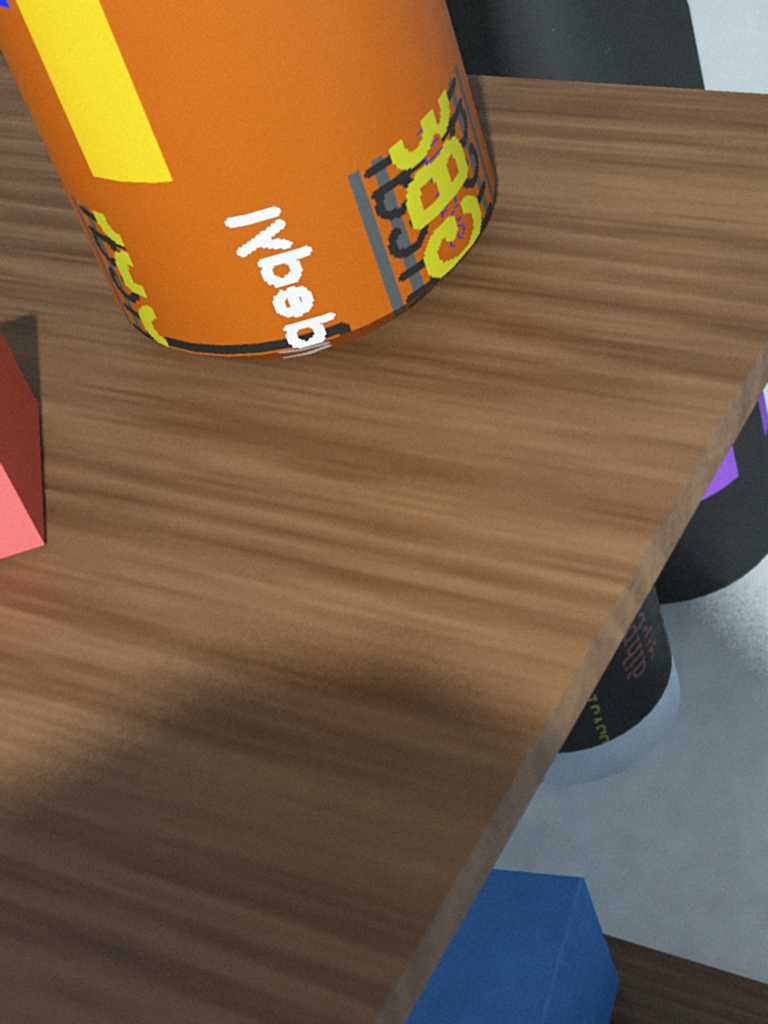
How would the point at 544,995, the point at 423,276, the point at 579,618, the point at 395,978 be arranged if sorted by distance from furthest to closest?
the point at 544,995 → the point at 423,276 → the point at 579,618 → the point at 395,978

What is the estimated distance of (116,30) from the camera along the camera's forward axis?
10.48 inches

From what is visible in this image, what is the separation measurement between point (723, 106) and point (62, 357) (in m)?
0.114

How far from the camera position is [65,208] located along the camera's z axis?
1.181 ft

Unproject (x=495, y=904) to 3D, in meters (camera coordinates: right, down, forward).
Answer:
(0.028, 0.099, 0.514)

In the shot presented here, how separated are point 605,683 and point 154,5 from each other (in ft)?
1.146

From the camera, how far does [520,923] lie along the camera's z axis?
50.8cm

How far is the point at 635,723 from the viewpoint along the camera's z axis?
23.45 inches

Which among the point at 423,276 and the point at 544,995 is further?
the point at 544,995

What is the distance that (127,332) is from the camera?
327 millimetres

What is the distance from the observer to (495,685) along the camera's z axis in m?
0.251

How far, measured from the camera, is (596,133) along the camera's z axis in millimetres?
332

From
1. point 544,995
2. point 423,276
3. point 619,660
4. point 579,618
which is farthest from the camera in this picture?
point 619,660

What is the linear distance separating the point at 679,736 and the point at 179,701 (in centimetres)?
36.6

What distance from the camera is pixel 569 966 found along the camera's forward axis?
50.4 cm

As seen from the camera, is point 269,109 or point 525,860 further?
point 525,860

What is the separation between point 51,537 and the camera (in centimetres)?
29.5

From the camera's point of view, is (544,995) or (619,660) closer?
(544,995)

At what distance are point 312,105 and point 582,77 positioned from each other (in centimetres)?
25.8

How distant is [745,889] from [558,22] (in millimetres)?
241

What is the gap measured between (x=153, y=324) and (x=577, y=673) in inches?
3.81

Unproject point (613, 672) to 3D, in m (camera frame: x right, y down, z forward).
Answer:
(0.065, 0.046, 0.579)

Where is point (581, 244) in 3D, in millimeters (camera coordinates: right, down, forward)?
(30, -41, 311)
